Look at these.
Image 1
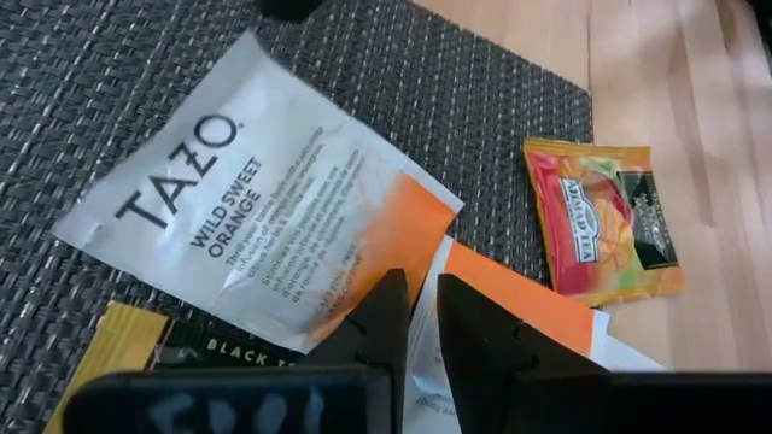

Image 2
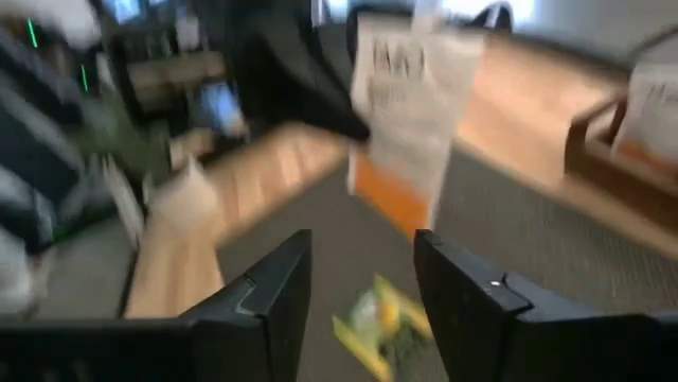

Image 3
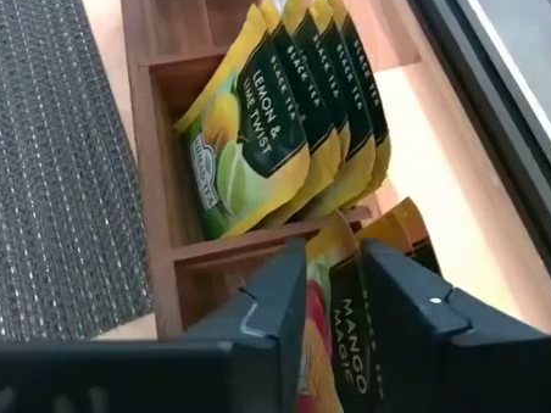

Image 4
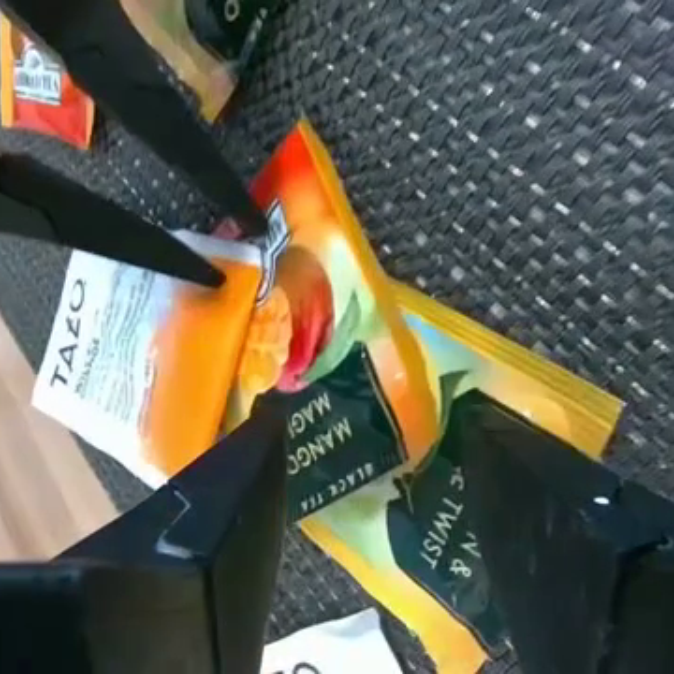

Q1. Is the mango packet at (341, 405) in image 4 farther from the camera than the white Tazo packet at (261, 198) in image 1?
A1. yes

